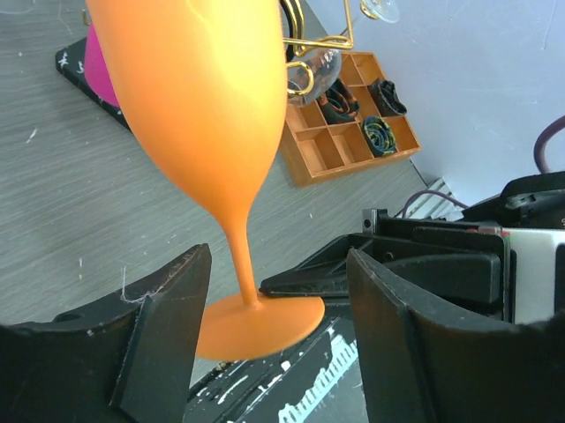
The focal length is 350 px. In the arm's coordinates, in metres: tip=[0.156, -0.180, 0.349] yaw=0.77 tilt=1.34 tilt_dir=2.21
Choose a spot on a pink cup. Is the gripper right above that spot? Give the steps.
Pink cup: at (97, 75)
Spot straight below the gripper: (249, 268)
Gap right in the image ~ -0.107 m
Gap up in the image ~ 0.218 m
Image right, in the arm's axes = (cos(yaw), sin(yaw)) = (cos(0.77), sin(0.77)) = (0.718, 0.696)
Image up, in the arm's axes = (-sin(yaw), cos(yaw)) = (-0.696, 0.718)
Move = gap right * image right + gap up * image up = -0.107 * (0.718, 0.696) + 0.218 * (-0.696, 0.718) = (-0.229, 0.082) m
Target = tip + move = (0.156, -0.180) + (-0.229, 0.082) = (-0.073, -0.098) m
Distance to move = sqrt((-0.229)**2 + 0.082**2) = 0.243 m
Lined up (within 0.02 m)? 0.243 >= 0.02, so no
